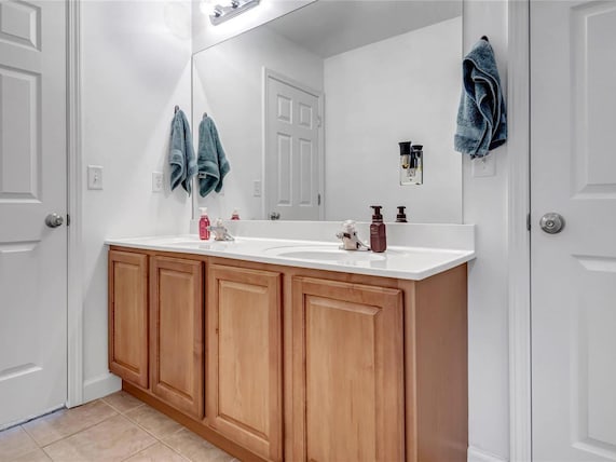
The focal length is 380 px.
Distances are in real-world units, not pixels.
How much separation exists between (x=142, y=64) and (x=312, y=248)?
145cm

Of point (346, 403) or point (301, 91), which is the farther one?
point (301, 91)

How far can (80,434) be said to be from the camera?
1.63m

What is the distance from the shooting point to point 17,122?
5.48 feet

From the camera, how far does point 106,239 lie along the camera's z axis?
1973mm

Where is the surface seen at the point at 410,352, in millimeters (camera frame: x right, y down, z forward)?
(261, 310, 994)

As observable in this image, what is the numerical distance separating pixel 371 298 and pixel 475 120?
28.8 inches

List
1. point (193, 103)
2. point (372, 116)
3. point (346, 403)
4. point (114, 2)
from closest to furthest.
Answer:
1. point (346, 403)
2. point (372, 116)
3. point (114, 2)
4. point (193, 103)

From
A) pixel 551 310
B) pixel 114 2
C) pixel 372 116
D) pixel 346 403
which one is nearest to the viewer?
pixel 346 403

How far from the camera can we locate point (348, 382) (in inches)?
42.8

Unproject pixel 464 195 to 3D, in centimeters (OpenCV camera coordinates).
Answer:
(57, -13, 144)

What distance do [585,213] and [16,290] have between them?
7.36ft

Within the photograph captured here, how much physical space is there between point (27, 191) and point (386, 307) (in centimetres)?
168

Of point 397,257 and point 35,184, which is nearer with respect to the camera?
point 397,257

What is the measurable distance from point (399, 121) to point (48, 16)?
1696 millimetres

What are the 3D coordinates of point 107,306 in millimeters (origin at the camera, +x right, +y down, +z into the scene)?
(-1060, 396, 1992)

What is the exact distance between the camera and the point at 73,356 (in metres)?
1.85

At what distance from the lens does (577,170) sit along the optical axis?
4.09ft

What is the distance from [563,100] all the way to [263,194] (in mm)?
1360

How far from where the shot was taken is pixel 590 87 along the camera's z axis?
122 centimetres

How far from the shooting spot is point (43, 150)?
1746mm

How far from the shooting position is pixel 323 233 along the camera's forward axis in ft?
6.01

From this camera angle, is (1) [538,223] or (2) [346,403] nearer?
(2) [346,403]
